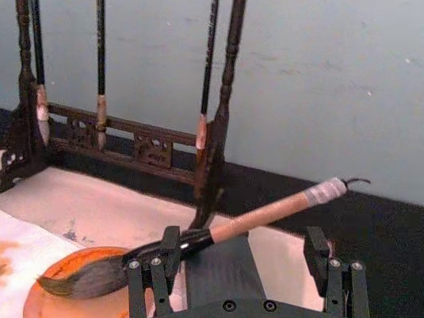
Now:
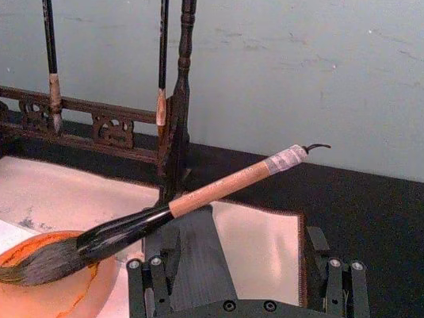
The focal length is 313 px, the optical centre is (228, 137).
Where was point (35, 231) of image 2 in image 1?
[79, 245]
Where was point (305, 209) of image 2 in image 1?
[337, 236]
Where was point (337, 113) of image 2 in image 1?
[370, 139]
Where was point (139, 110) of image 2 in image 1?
[179, 132]
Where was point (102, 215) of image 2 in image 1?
[140, 231]
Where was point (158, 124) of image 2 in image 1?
[198, 147]
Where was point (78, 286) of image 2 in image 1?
[122, 304]
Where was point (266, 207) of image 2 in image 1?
[298, 232]
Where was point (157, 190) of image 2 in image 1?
[193, 210]
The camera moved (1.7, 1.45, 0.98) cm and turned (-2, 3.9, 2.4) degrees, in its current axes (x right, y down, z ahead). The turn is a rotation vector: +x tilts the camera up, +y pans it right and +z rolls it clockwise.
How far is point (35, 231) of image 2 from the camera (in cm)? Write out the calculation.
In image 1: (79, 245)
Lens distortion: small
With the camera's turn undone = (79, 245) rotated by (2, -3.9, -2.4) degrees = (59, 243)
Shift in x = 59 - 35 = 24 px
Pixels from centre = 59 - 228 = -169 px
Depth = (focal length × move right - pixels from centre × move ahead) / shift = (313 × 1.7 - (-169) × 0.98) / 24 = (532.1 - (-165.62)) / 24 = 697.72 / 24 = 29.1 cm
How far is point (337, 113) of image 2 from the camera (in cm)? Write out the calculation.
In image 1: (370, 139)
Lens distortion: small
With the camera's turn undone = (370, 139) rotated by (2, -3.9, -2.4) degrees = (345, 123)
Shift in y = 123 - 113 = 10 px
Pixels from centre = 123 - 137 = -14 px
Depth = (focal length × move down - pixels from centre × move ahead) / shift = (313 × 1.45 - (-14) × 0.98) / 10 = (453.85 - (-13.72)) / 10 = 467.57 / 10 = 46.8 cm
